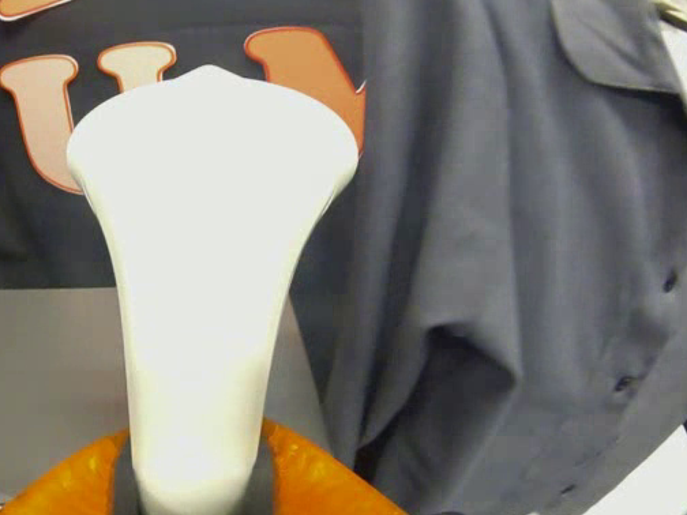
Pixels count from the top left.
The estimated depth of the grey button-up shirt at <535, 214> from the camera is 20.7 cm.
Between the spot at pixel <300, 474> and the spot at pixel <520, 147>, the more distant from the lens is the spot at pixel <520, 147>.
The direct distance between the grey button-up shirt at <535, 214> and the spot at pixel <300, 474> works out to 17.0 cm.
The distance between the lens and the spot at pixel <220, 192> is 10.6 cm.
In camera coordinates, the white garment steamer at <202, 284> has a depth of 10.2 cm.
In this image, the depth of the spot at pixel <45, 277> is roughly 92.0 cm.
